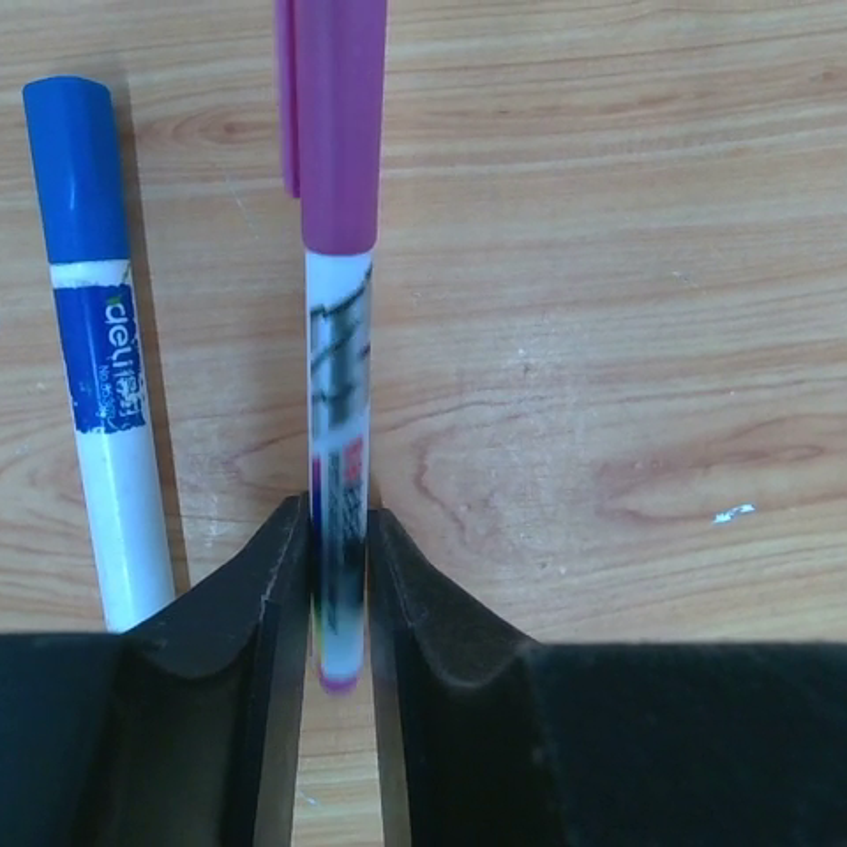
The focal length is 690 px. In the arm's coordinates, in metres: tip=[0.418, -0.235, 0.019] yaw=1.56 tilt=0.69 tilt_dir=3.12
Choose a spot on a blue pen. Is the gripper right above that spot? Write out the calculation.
Blue pen: pixel (71, 127)
Going straight down, the gripper lands at: (335, 515)
Gap right in the image ≈ -0.048 m
Gap up in the image ≈ 0.074 m
Image right, in the arm's axes = (cos(yaw), sin(yaw)) = (cos(1.56), sin(1.56)) = (0.011, 1.000)
Image up, in the arm's axes = (-sin(yaw), cos(yaw)) = (-1.000, 0.011)
Move = gap right · image right + gap up · image up = -0.048 · (0.011, 1.000) + 0.074 · (-1.000, 0.011) = (-0.075, -0.047) m
Goal = tip + move = (0.418, -0.235) + (-0.075, -0.047) = (0.343, -0.282) m
Distance to move = √((-0.075)² + (-0.047)²) = 0.089 m
Lined up (within 0.02 m)? 0.089 ≥ 0.02, so no
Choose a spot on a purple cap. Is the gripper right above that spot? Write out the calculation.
Purple cap: pixel (330, 43)
Going straight down, the gripper lands at: (335, 515)
Gap right in the image ≈ -0.002 m
Gap up in the image ≈ 0.074 m
Image right, in the arm's axes = (cos(yaw), sin(yaw)) = (cos(1.56), sin(1.56)) = (0.011, 1.000)
Image up, in the arm's axes = (-sin(yaw), cos(yaw)) = (-1.000, 0.011)
Move = gap right · image right + gap up · image up = -0.002 · (0.011, 1.000) + 0.074 · (-1.000, 0.011) = (-0.074, -0.001) m
Goal = tip + move = (0.418, -0.235) + (-0.074, -0.001) = (0.344, -0.236) m
Distance to move = √((-0.074)² + (-0.001)²) = 0.074 m
Lined up (within 0.02 m)? 0.074 ≥ 0.02, so no
